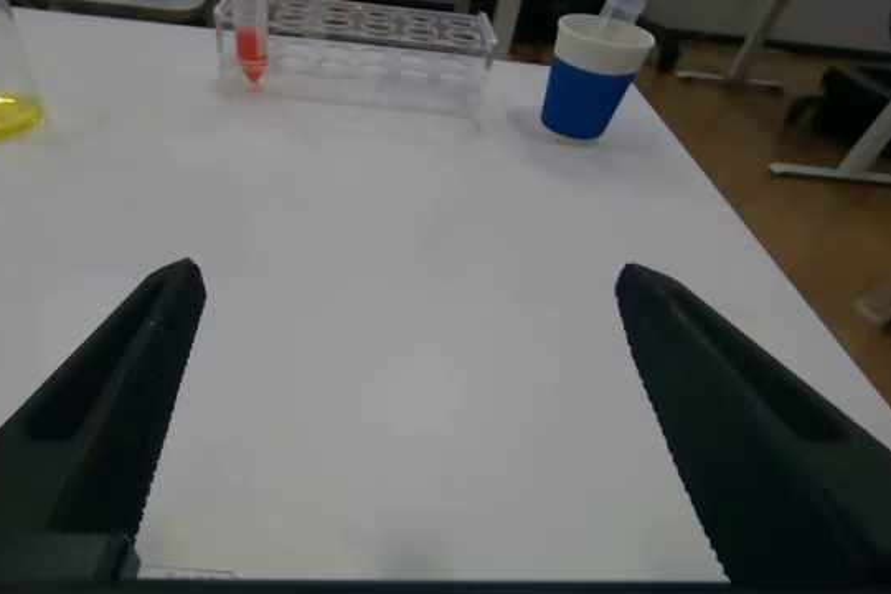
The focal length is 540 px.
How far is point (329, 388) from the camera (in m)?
0.27
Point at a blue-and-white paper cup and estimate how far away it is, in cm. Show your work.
Position in the image: (596, 65)
Edge pixels: (580, 139), (604, 39)
Size in pixels = √((604 - 580)² + (139 - 39)²) = 103 px
Physical size ≈ 8.5 cm
Distance = focal length · physical size / size in pixels = 540 · 8.5 / 103 = 44.6 cm
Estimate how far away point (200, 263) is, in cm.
32.5
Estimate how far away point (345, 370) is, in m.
0.28
